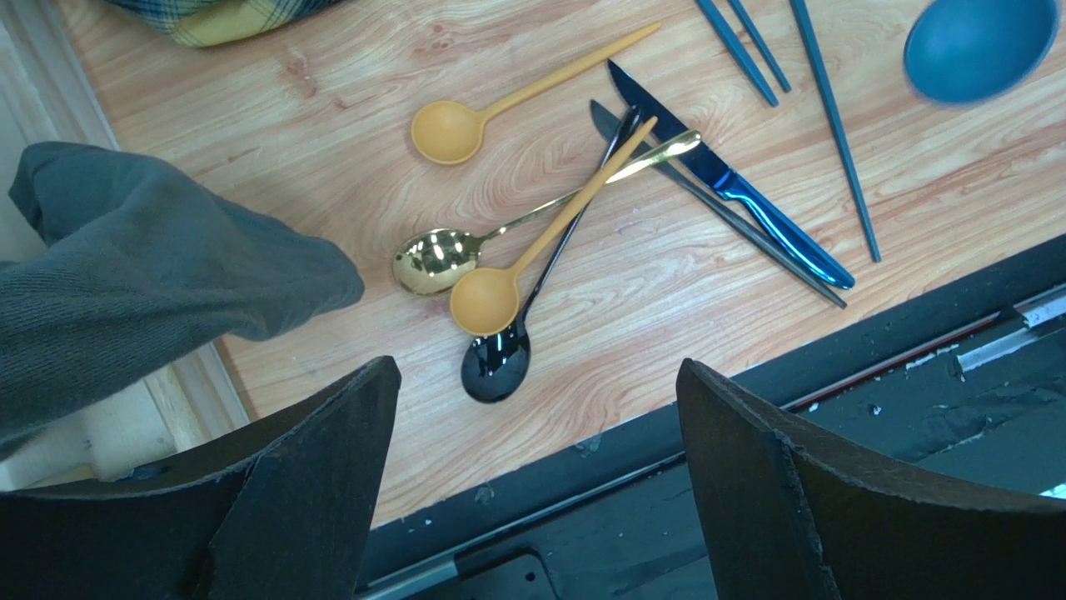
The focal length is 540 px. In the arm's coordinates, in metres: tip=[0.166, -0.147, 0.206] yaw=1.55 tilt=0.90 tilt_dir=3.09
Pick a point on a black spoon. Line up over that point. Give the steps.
Black spoon: at (497, 362)
Where the gripper would land: (524, 343)
Offset right in the image ≈ -0.016 m
Offset up in the image ≈ -0.011 m
Image right, in the arm's axes = (cos(yaw), sin(yaw)) = (cos(1.55), sin(1.55)) = (0.021, 1.000)
Image up, in the arm's axes = (-sin(yaw), cos(yaw)) = (-1.000, 0.021)
Move = offset right × image right + offset up × image up = -0.016 × (0.021, 1.000) + (-0.011) × (-1.000, 0.021) = (0.011, -0.016) m
Target = tip + move = (0.166, -0.147) + (0.011, -0.016) = (0.177, -0.163) m
Distance to move = √(0.011² + (-0.016)²) = 0.019 m
Lined up already (within 0.02 m)? 0.019 < 0.02, so yes
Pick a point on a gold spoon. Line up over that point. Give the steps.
Gold spoon: at (432, 259)
Where the gripper would land: (524, 343)
Offset right in the image ≈ -0.055 m
Offset up in the image ≈ 0.050 m
Image right, in the arm's axes = (cos(yaw), sin(yaw)) = (cos(1.55), sin(1.55)) = (0.021, 1.000)
Image up, in the arm's axes = (-sin(yaw), cos(yaw)) = (-1.000, 0.021)
Move = offset right × image right + offset up × image up = -0.055 × (0.021, 1.000) + 0.050 × (-1.000, 0.021) = (-0.051, -0.054) m
Target = tip + move = (0.166, -0.147) + (-0.051, -0.054) = (0.115, -0.201) m
Distance to move = √((-0.051)² + (-0.054)²) = 0.074 m
Lined up already (within 0.02 m)? 0.074 ≥ 0.02, so no
